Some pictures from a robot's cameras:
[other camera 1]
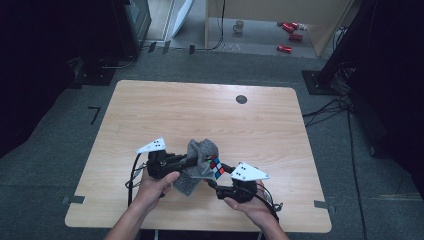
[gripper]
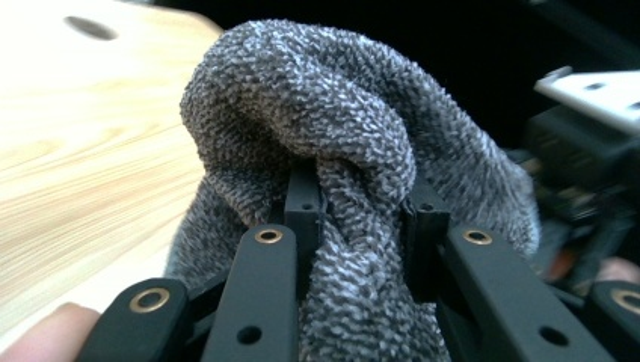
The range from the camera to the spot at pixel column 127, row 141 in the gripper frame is 262mm.
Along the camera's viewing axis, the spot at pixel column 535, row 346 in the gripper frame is 46mm out.
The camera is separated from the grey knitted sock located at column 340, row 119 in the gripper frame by 87mm.
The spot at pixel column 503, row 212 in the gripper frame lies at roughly 99mm from the camera.
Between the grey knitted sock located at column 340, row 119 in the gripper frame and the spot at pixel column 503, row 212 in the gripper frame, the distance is 58mm.
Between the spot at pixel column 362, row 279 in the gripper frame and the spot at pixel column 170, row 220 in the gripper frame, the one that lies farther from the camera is the spot at pixel column 170, row 220 in the gripper frame.
